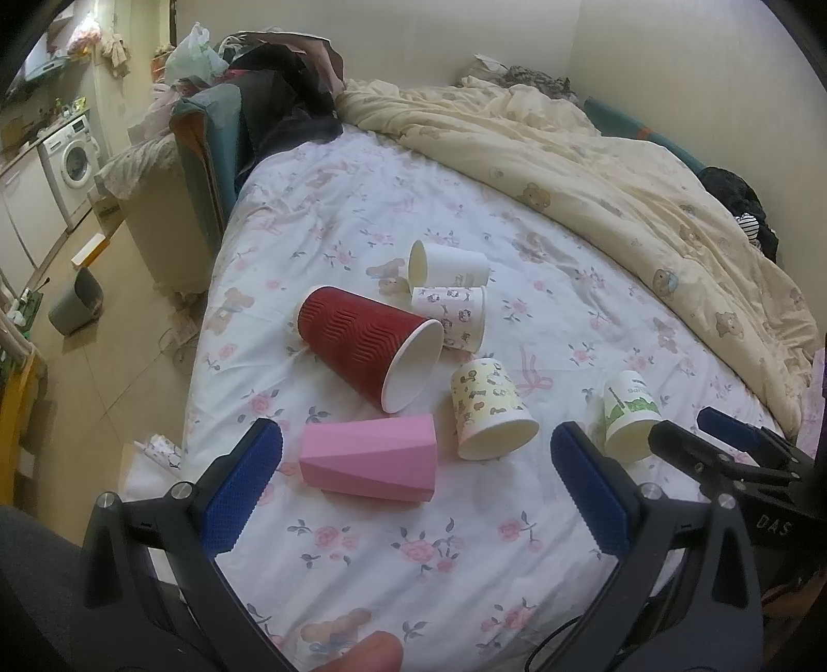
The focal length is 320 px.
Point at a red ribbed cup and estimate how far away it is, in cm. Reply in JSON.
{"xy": [383, 348], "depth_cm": 23.5}
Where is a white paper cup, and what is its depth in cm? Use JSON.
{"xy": [630, 409], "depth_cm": 24.7}
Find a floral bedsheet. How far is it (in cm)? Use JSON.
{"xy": [472, 575], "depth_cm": 18.9}
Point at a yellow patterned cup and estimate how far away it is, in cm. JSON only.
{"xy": [495, 423], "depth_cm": 22.2}
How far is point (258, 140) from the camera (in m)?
0.550
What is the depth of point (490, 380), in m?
0.255
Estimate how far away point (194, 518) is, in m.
0.056
